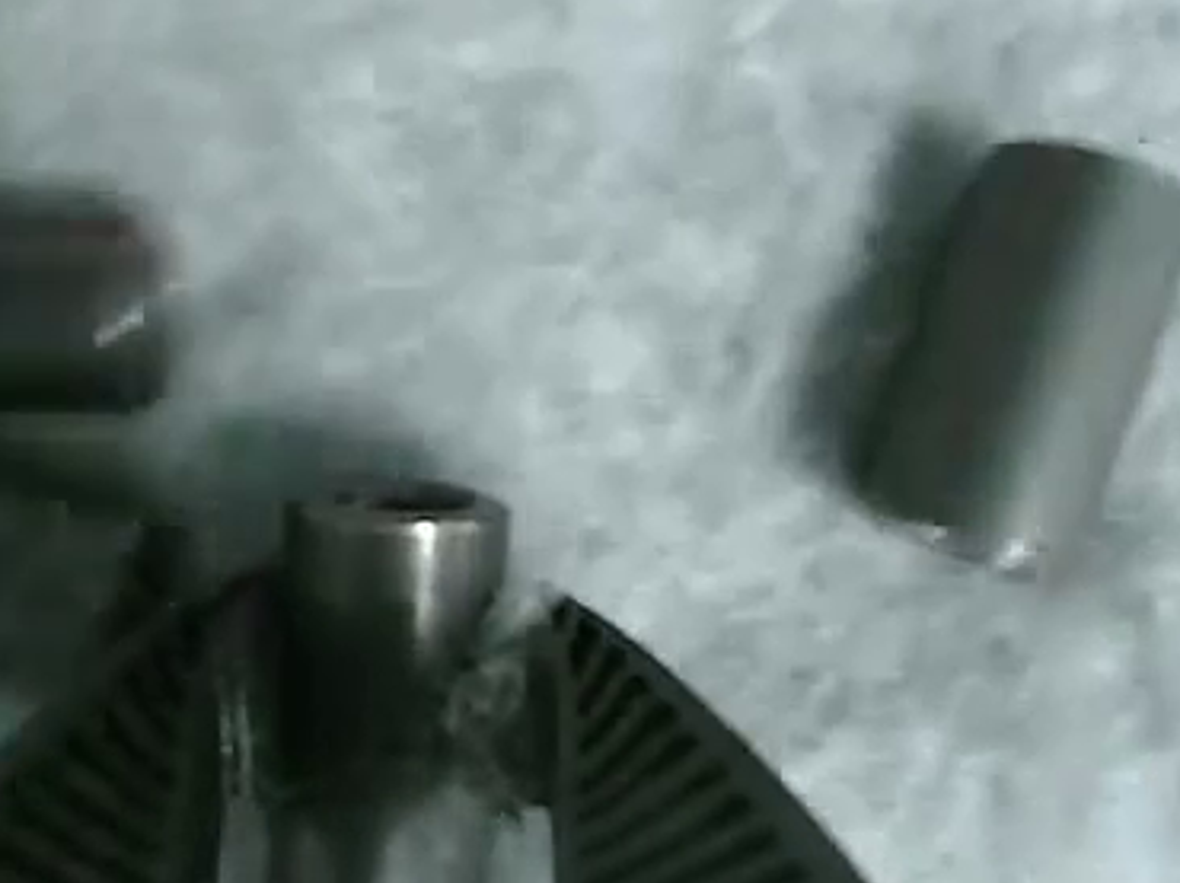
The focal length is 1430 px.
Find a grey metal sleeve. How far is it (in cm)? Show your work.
Pixel: (1009, 409)
Endpoints: (955, 553), (1103, 153)
Size in pixels = √((1103 - 955)² + (553 - 153)²) = 427 px
Physical size ≈ 3.3 cm
Distance from the camera = focal length · physical size / size in pixels = 1430 · 3.3 / 427 = 11.1 cm
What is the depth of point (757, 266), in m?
0.125
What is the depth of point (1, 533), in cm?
11.1
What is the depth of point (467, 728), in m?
0.106
